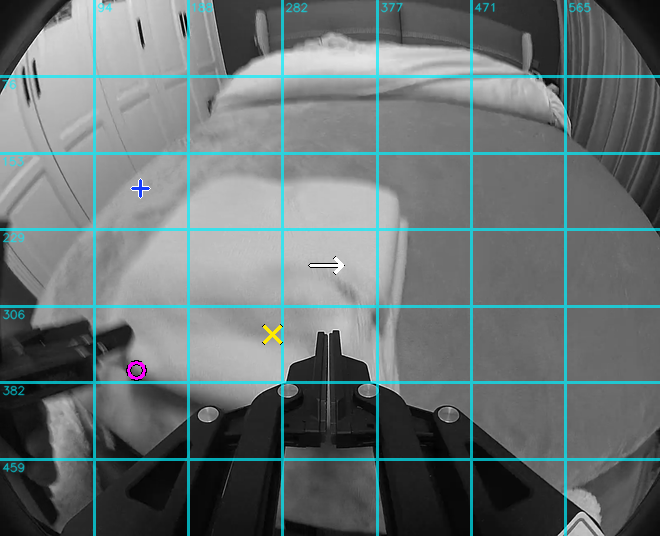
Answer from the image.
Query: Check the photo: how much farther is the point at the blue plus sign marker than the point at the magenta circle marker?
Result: 13.0 inches
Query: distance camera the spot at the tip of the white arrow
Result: 6.8 inches
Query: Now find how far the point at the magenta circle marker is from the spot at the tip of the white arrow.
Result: 6.8 inches
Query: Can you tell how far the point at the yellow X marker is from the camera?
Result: 6.0 inches
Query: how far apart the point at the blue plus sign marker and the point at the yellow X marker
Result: 23.3 inches
